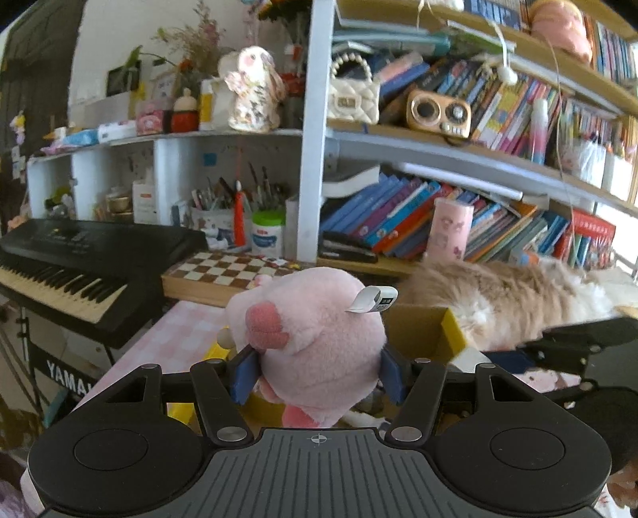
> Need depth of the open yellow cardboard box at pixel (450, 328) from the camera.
I'd estimate 29.7 centimetres.
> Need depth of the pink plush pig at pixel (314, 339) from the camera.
I'd estimate 11.5 centimetres.
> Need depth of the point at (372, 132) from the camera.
I'd estimate 49.3 centimetres.
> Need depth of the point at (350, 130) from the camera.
I'd estimate 50.4 centimetres.
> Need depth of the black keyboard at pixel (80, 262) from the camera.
I'd estimate 51.5 centimetres.
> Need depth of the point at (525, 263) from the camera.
I'd estimate 51.8 centimetres.
